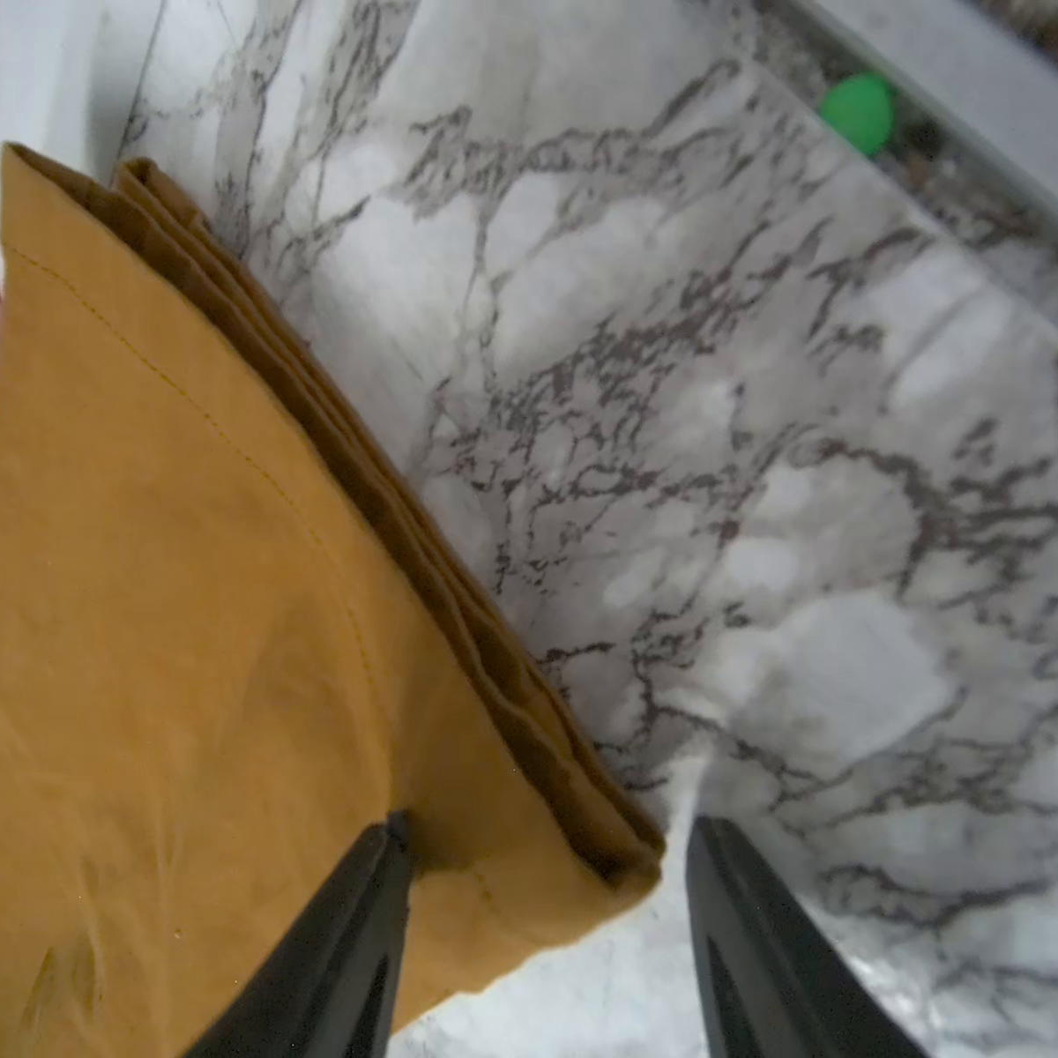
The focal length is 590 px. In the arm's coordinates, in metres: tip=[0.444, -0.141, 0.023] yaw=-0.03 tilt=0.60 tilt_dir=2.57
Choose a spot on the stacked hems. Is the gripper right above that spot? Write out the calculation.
Stacked hems: pixel (597, 826)
Going straight down, the gripper lands at: (596, 821)
Offset right in the picture ~ 0.005 m
Offset up in the picture ~ 0.007 m
Picture right, in the arm's axes = (cos(yaw), sin(yaw)) = (cos(-0.03), sin(-0.03)) = (1.000, -0.030)
Picture up, in the arm's axes = (-sin(yaw), cos(yaw)) = (0.030, 1.000)
Move = offset right * picture right + offset up * picture up = 0.005 * (1.000, -0.030) + 0.007 * (0.030, 1.000) = (0.005, 0.007) m
New position = tip + move = (0.444, -0.141) + (0.005, 0.007) = (0.449, -0.134) m
Length of the move = sqrt(0.005**2 + 0.007**2) = 0.009 m
Lined up (within 0.02 m)? 0.009 < 0.02, so yes
